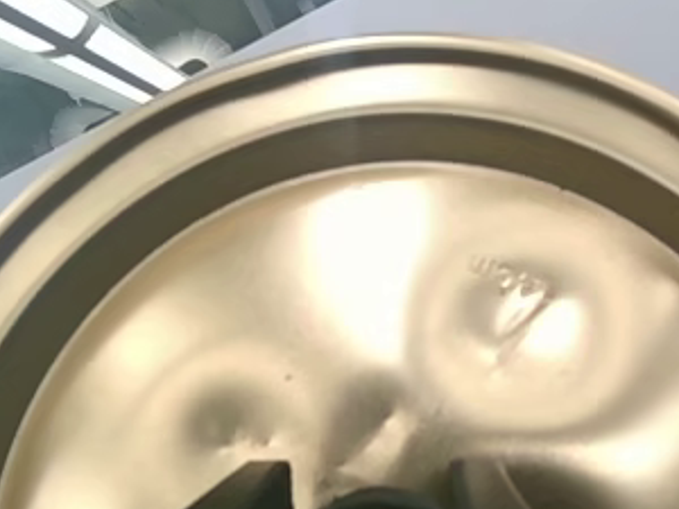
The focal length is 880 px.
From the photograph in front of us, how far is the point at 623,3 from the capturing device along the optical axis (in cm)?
33.7

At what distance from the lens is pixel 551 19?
1.113 feet

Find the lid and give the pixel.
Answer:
[637, 426]

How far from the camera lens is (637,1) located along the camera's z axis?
0.337m

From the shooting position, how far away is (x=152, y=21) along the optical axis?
2.177m
